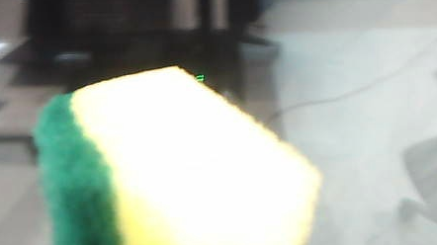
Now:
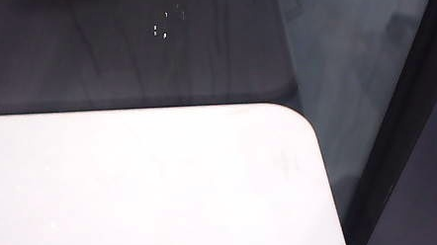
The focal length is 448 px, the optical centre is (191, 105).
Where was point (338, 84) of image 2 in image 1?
out of view
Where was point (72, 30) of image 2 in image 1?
out of view
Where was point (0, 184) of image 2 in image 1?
out of view
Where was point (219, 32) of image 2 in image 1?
out of view
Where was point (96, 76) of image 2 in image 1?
out of view
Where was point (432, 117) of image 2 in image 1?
out of view
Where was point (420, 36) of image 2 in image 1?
out of view
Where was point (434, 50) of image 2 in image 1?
out of view
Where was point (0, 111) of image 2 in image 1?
out of view
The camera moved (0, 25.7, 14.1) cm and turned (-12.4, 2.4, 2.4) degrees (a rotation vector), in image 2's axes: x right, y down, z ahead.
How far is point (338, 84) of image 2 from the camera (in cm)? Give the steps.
Match in image 1: out of view, so can't triangulate
Depth ≈ 49.5 cm
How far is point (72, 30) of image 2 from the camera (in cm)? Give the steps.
Match in image 1: out of view, so can't triangulate
Depth ≈ 41.2 cm
